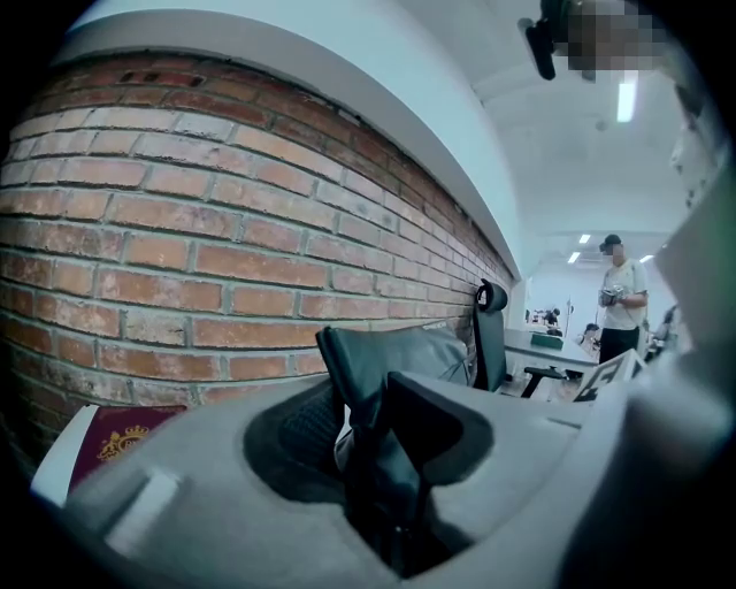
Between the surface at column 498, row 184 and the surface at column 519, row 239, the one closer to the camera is the surface at column 498, row 184.
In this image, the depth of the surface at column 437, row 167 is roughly 45.9 cm.
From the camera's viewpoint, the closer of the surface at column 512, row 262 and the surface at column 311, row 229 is the surface at column 311, row 229.
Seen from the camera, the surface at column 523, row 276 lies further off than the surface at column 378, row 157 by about 120.2 cm.
